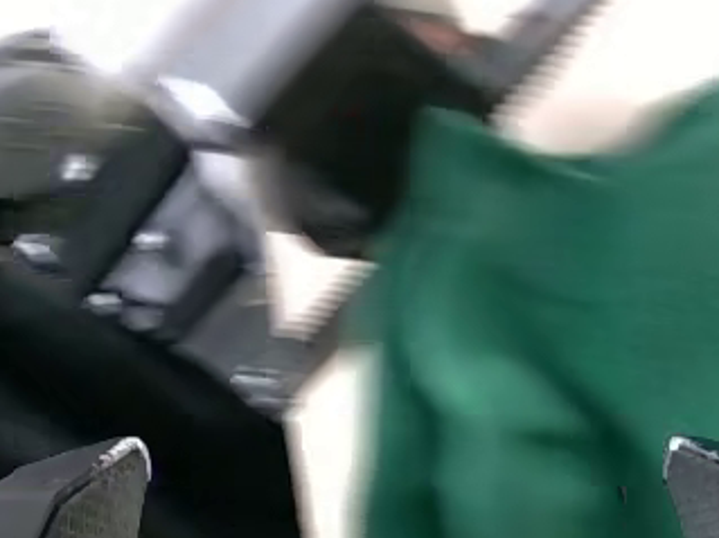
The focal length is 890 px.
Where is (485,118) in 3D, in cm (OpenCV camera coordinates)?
(2.4, -2.8, 17.0)

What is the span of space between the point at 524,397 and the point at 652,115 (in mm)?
106

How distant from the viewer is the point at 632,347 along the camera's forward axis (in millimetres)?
144

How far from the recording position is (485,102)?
169mm

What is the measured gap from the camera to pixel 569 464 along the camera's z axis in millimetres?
132

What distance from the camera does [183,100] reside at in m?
0.139

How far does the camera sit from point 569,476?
0.431 ft

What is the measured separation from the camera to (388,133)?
161 mm

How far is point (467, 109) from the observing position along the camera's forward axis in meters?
0.165

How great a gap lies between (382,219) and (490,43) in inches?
1.55

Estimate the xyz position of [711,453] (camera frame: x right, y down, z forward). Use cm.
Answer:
(3.8, 2.0, 9.3)

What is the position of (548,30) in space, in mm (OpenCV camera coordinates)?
(36, -45, 175)

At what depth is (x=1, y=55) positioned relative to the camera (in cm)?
22.1

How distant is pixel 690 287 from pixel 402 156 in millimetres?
55

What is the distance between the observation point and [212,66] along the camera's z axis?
0.135 m
